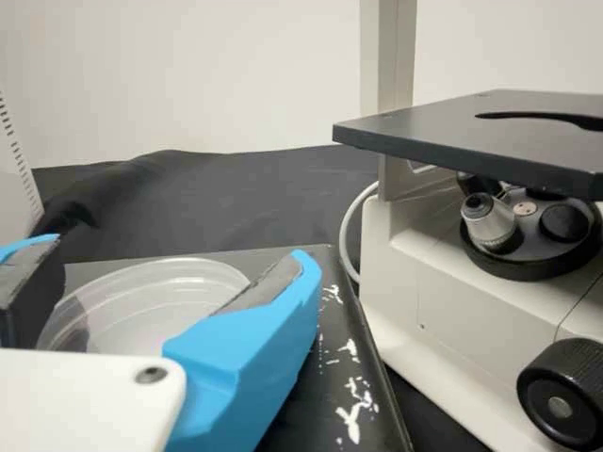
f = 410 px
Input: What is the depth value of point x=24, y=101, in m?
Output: about 1.067 metres
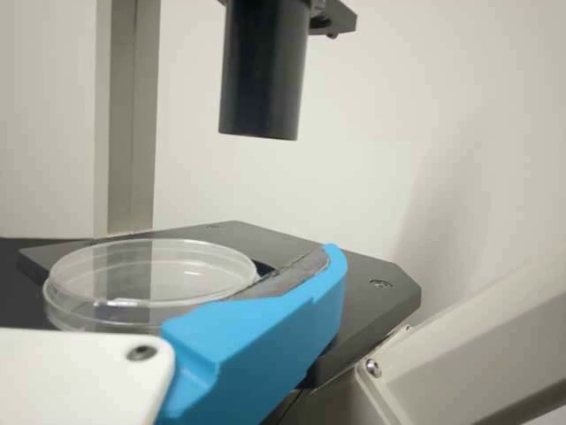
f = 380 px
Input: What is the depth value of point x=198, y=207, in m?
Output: about 0.699 metres
